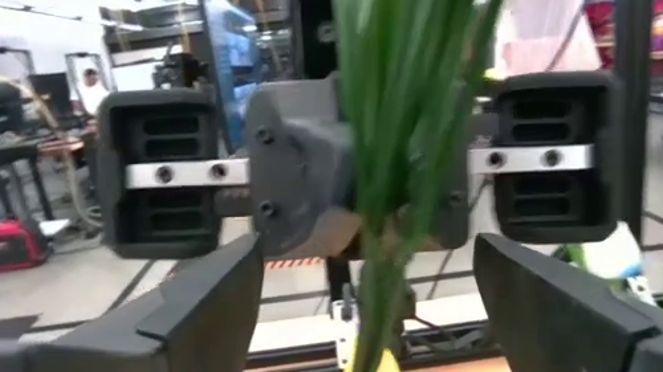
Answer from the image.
The camera sees pixel (224, 347) at a depth of 79 mm.
Between pixel (407, 319) and pixel (549, 133), the one closer to the camera is pixel (549, 133).
In camera coordinates, pixel (36, 274) has a depth of 3336 mm.
